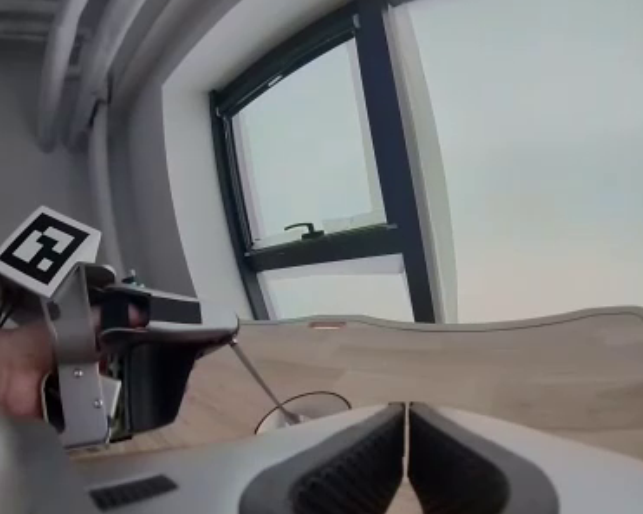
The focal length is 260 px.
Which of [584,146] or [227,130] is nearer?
[584,146]

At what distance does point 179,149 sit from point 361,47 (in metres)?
0.920

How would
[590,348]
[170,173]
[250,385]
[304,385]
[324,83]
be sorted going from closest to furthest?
1. [590,348]
2. [304,385]
3. [250,385]
4. [324,83]
5. [170,173]

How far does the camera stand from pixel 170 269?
135.0 cm

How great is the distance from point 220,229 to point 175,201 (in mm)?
249

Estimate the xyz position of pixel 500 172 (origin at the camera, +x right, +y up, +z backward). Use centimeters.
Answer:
(51.5, 27.1, -64.4)

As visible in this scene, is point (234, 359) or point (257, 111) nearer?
point (234, 359)

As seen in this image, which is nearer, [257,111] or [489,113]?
[489,113]

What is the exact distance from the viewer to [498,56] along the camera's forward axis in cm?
56.8

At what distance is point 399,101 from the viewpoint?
2.325 feet

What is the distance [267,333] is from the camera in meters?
0.703

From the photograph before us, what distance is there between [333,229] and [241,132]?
2.389 ft

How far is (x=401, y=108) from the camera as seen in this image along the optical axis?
0.713m

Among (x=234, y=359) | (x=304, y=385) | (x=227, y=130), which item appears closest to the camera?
(x=304, y=385)

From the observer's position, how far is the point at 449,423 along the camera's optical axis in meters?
0.075

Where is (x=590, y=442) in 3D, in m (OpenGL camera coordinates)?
(0.229, -0.173, -0.120)

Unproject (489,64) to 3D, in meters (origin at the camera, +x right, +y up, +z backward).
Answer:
(0.461, 0.610, -0.591)

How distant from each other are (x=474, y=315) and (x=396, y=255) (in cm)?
35.3

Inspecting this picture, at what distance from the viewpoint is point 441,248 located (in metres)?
0.800

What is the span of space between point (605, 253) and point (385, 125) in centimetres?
78.7

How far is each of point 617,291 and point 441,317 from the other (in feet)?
1.956

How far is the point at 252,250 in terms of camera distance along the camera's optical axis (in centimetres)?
138.1

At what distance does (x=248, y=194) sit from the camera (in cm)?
136.0
